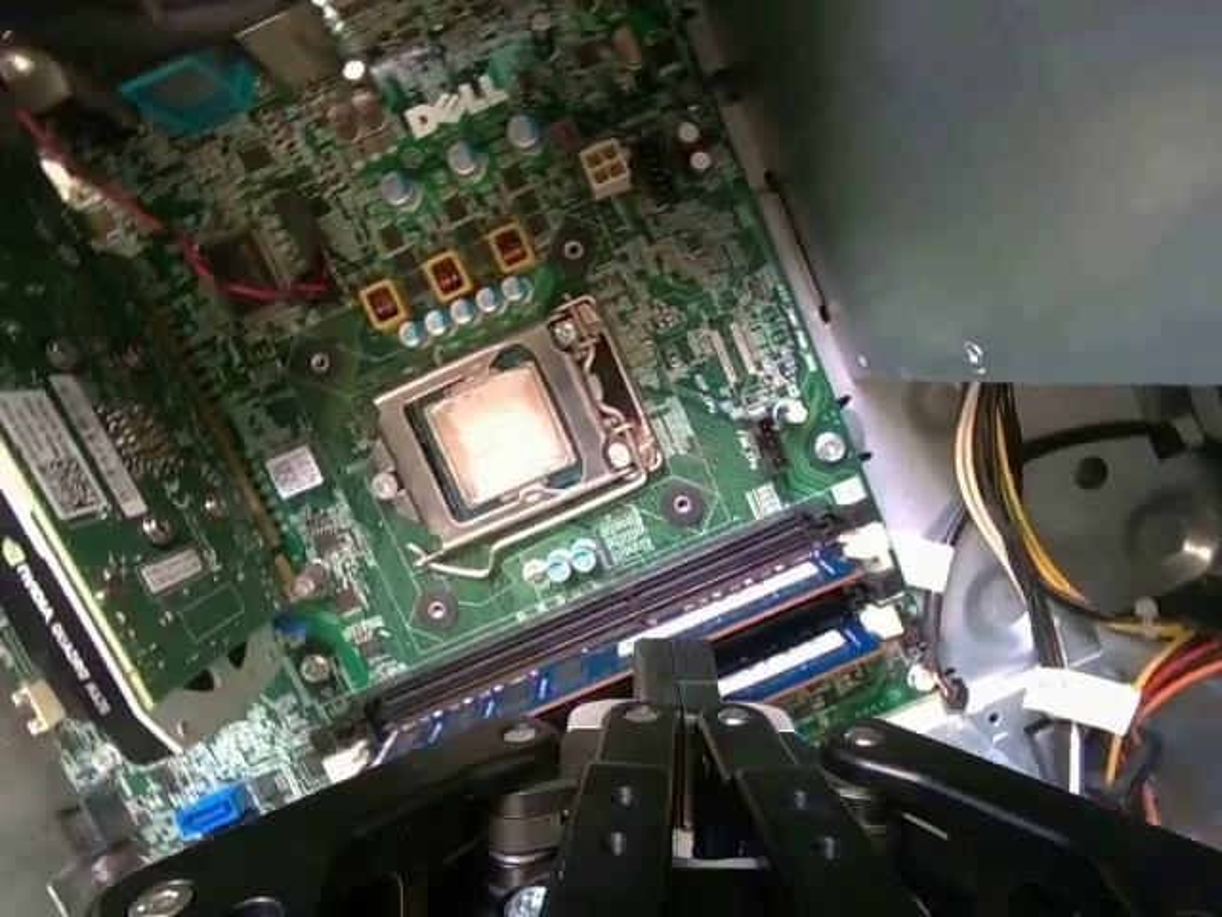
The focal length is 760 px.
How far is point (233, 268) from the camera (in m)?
0.20
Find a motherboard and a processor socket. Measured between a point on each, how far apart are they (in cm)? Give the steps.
Motherboard: pixel (417, 396), depth ~ 20.0 cm
Processor socket: pixel (524, 434), depth ~ 20.1 cm
Gap in the image plane ~ 3.0 cm
Depth gap = 20.1 - 20.0 = 0.1 cm
Straight-line distance = sqrt(gap in the image plane**2 + depth gap**2) = sqrt(3.0**2 + 0.1**2) = 3.0 cm
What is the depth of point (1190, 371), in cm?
9.0
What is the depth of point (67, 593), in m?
0.14
